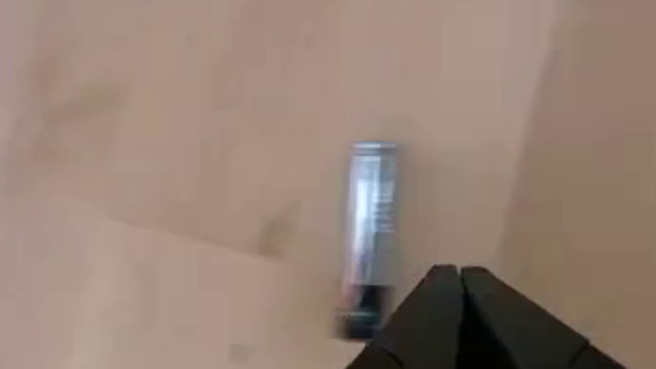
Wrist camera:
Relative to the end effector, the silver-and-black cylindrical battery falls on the left.
